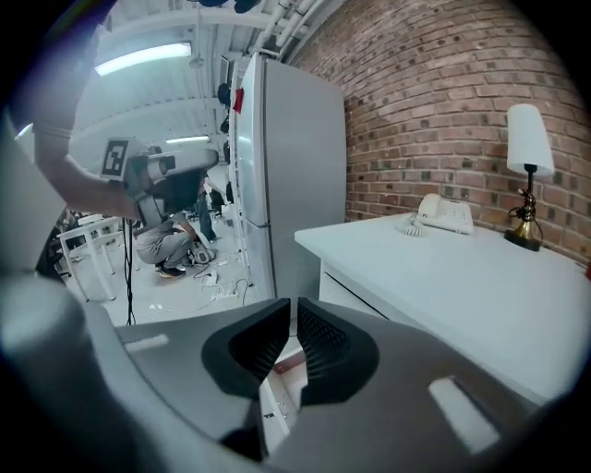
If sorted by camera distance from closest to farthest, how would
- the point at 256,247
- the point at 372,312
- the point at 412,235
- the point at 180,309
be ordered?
the point at 372,312 → the point at 412,235 → the point at 256,247 → the point at 180,309

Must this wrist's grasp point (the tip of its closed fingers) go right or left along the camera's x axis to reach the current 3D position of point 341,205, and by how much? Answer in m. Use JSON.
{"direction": "right", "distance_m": 0.289}

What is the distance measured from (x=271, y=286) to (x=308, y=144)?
0.737 metres

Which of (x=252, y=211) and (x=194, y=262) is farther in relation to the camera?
(x=194, y=262)

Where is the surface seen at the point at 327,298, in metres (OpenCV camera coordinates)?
(0.076, 0.151, 0.307)

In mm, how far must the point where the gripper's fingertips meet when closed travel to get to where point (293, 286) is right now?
712

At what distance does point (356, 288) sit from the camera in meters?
0.219

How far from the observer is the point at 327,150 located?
0.673m

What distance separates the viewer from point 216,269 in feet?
4.836

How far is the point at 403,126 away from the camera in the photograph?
46.5 centimetres

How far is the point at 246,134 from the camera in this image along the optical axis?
578 millimetres

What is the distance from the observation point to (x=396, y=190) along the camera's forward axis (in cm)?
59.2

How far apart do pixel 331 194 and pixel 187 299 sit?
1386mm

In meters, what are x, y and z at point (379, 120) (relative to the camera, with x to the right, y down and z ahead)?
(0.453, -0.607, 0.556)

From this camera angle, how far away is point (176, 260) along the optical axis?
123.3cm

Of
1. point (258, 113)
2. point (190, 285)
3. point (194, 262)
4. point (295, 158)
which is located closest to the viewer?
point (258, 113)

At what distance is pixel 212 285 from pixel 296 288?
0.896 m

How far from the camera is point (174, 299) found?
37.01 inches

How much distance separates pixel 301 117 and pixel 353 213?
25.18 inches

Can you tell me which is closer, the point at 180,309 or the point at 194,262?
the point at 180,309

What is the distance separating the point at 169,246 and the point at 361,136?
189.7 cm

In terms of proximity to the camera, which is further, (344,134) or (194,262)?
(194,262)

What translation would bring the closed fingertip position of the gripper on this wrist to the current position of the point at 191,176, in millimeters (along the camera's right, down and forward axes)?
(-159, -146, 80)

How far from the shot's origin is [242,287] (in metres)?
1.199

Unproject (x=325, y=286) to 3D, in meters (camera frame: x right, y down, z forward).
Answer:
(0.071, 0.121, 0.310)

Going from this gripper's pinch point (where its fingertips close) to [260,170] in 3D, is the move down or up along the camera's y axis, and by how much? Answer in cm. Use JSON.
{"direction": "up", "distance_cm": 31.5}

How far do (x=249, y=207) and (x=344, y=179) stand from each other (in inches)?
22.52
